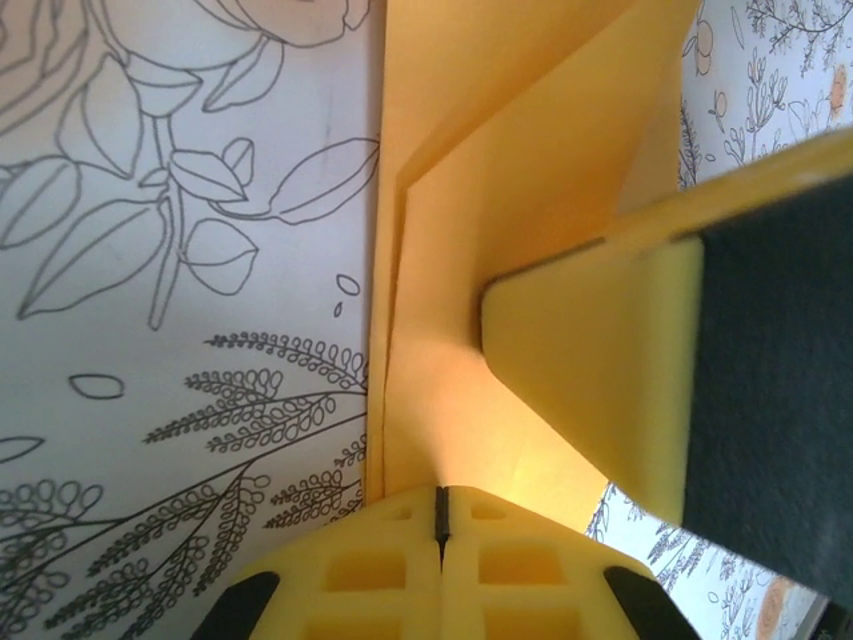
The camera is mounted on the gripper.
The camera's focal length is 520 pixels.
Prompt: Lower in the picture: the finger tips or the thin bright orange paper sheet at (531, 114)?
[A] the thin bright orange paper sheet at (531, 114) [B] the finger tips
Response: [B] the finger tips

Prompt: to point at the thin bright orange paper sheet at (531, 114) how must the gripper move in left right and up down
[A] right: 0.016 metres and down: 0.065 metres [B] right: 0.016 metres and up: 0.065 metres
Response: [B] right: 0.016 metres and up: 0.065 metres

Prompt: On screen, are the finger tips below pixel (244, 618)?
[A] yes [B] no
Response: [B] no

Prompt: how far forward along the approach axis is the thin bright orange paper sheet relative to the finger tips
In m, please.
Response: 0.031 metres.

